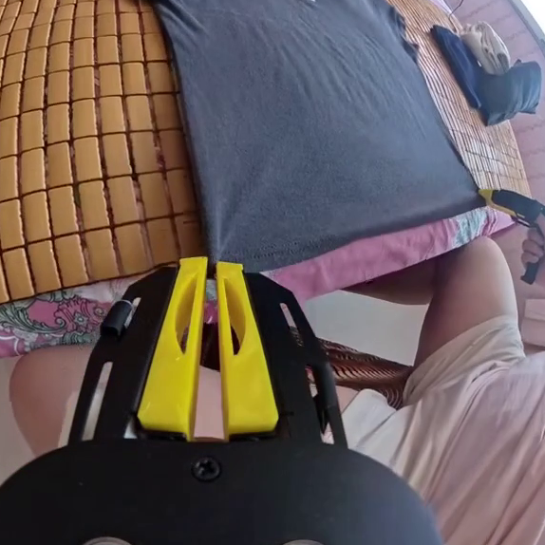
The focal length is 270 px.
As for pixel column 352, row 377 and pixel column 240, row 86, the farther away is pixel column 352, row 377.
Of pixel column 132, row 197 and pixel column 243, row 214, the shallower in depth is pixel column 132, row 197.
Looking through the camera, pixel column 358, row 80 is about 334mm away.
